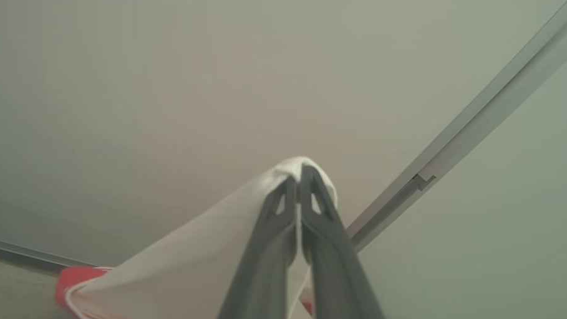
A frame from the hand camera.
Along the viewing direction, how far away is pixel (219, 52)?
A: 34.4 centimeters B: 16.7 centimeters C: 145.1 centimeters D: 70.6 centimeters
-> A
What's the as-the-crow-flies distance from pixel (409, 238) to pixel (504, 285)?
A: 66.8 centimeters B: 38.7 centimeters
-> B
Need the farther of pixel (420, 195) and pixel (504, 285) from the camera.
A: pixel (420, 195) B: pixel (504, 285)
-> B
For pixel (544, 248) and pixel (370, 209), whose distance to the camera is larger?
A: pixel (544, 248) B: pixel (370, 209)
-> A
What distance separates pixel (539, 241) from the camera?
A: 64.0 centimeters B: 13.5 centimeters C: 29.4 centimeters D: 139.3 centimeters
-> A
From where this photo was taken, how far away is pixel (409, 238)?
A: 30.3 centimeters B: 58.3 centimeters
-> B
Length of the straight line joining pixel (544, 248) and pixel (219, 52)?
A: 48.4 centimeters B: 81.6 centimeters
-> B
